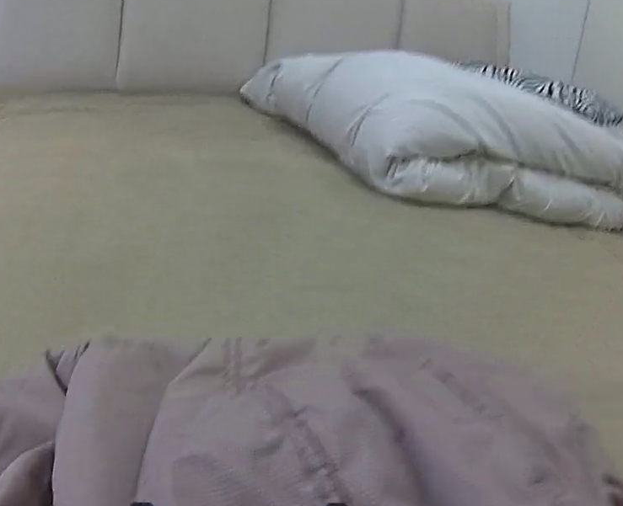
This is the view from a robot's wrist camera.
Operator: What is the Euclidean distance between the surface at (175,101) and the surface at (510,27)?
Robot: 1357 millimeters
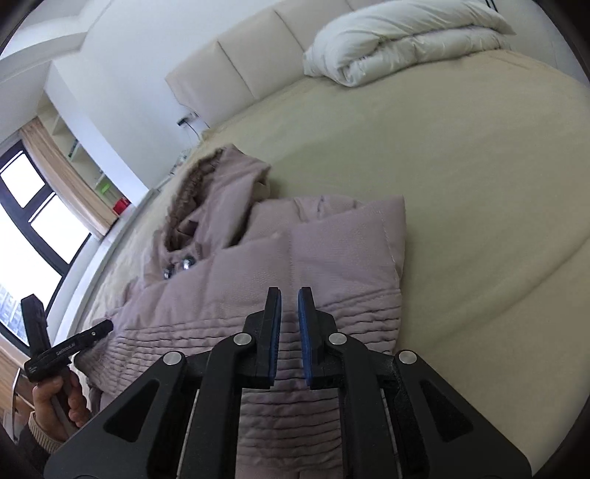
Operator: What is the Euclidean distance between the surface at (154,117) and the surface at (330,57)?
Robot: 1686 millimeters
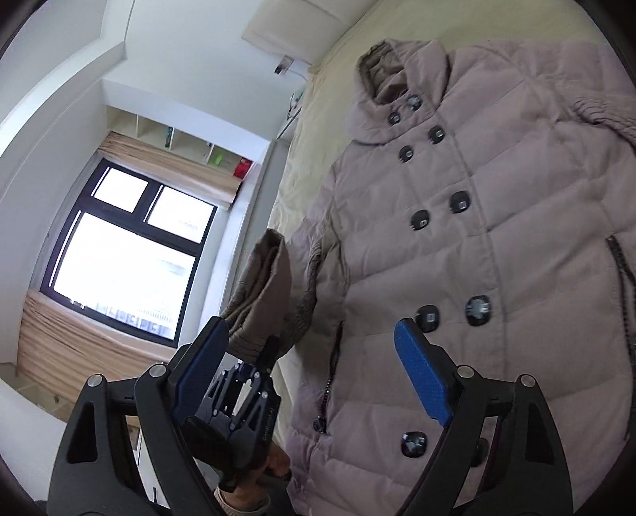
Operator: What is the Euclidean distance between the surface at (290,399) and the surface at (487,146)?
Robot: 453 millimeters
